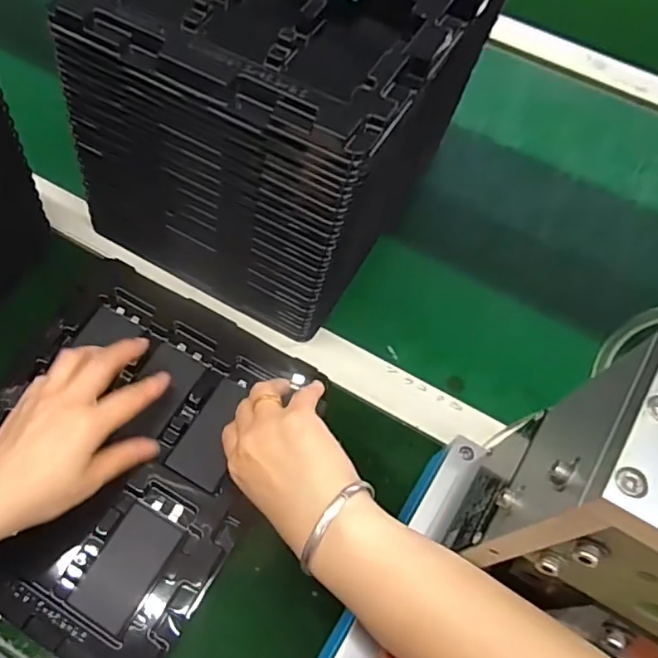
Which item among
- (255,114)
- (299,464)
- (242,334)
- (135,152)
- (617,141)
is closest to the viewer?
(299,464)

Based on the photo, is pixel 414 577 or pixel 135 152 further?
pixel 135 152

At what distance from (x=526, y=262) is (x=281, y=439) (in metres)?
0.313

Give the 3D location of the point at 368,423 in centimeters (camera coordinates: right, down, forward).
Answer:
(2.6, 7.7, 45.9)

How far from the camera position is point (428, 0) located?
0.413 metres

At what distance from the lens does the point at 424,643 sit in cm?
24.9

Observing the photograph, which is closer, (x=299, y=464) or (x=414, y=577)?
(x=414, y=577)

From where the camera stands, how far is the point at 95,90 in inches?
15.04

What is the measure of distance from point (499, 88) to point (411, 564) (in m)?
0.542

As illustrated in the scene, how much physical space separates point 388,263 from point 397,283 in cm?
1.9

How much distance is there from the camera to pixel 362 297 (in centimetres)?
52.2

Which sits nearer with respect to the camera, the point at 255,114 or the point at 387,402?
the point at 255,114

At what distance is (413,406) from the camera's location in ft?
1.555

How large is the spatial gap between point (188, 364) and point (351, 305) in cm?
15.1

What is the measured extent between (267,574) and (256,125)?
0.937ft

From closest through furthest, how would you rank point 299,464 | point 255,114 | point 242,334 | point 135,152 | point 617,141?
point 299,464, point 255,114, point 135,152, point 242,334, point 617,141

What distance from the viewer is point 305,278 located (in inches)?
16.85

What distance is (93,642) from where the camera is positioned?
31.9cm

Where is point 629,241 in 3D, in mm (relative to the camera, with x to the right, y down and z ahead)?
(259, -67, 621)

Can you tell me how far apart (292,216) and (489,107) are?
0.351 metres

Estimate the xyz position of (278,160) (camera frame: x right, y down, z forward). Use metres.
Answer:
(-0.035, -0.094, 0.363)

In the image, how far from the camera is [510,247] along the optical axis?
0.552m

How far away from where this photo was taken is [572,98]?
0.694 meters
